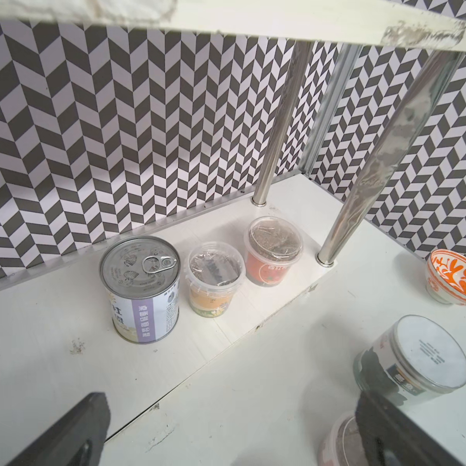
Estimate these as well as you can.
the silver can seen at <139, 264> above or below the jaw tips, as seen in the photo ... above
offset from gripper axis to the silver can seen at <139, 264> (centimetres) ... left by 7.7, down by 3.8
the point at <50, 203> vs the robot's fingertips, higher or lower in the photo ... higher
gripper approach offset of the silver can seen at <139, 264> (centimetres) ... 15.5
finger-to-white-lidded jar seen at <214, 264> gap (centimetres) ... 20.0
